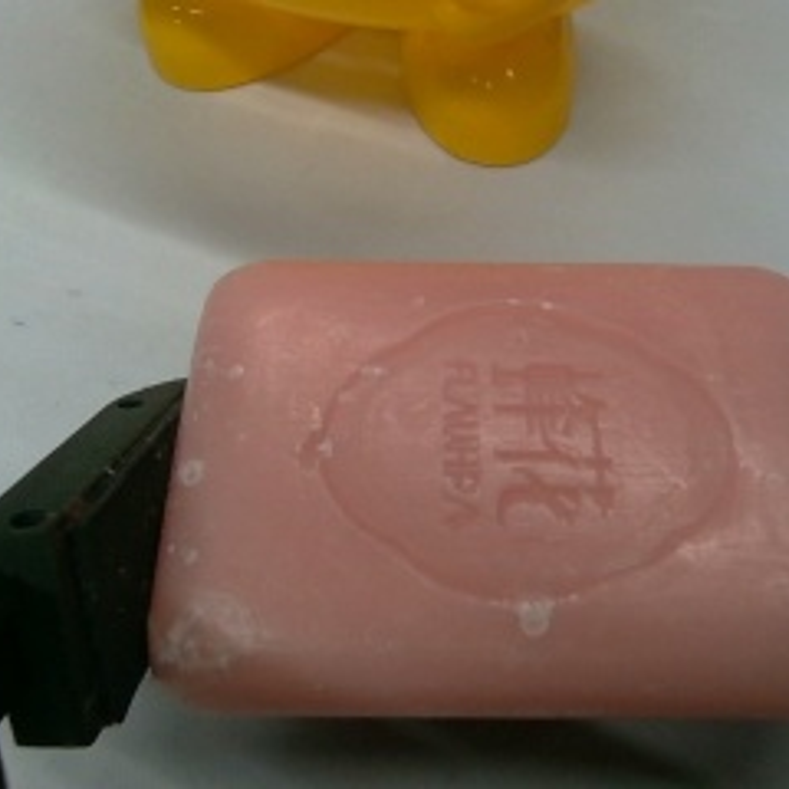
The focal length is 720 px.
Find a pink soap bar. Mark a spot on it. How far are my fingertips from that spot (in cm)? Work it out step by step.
Where the fingertips would meet: pixel (492, 435), depth ~ 11.2 cm
Pink soap bar: pixel (517, 511), depth ~ 7.0 cm
Forward = object depth - fingertip depth = 7.0 - 11.2 = -4.2 cm
Right of the fingertips ~ -0.1 cm
Down from the fingertips ~ 0.5 cm
Straight-line distance = sqrt(forward**2 + right**2 + down**2) = sqrt((-4.2)**2 + (-0.1)**2 + 0.5**2) = 4.2 cm
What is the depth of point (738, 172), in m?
0.13
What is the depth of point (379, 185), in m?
0.13
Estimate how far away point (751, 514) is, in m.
0.07
